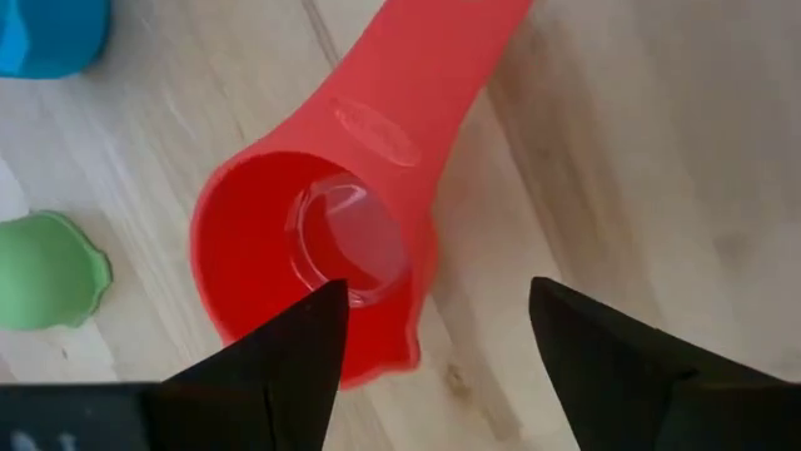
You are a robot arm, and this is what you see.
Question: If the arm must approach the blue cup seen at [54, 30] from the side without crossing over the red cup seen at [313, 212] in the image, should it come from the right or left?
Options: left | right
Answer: left

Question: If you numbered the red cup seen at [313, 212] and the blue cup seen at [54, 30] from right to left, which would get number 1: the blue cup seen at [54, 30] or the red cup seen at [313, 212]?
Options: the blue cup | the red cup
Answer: the red cup

